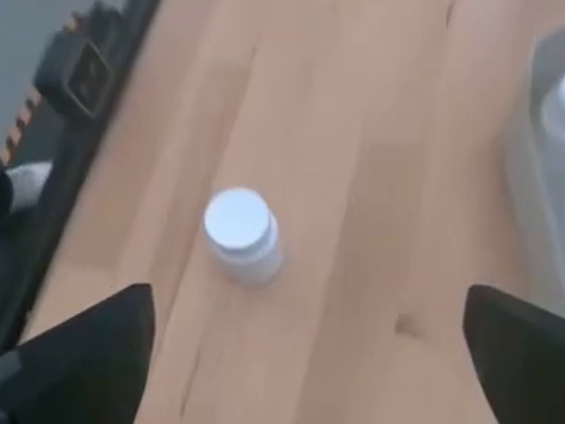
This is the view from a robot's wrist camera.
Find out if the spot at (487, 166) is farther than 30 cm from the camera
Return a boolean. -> True
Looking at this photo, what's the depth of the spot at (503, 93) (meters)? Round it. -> Around 0.38 m.
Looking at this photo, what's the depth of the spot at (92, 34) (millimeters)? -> Around 394 mm.
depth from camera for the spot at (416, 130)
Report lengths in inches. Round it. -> Around 15 in.
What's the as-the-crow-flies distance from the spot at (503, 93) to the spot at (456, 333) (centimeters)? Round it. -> Around 18 cm.
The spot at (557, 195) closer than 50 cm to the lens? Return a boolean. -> True
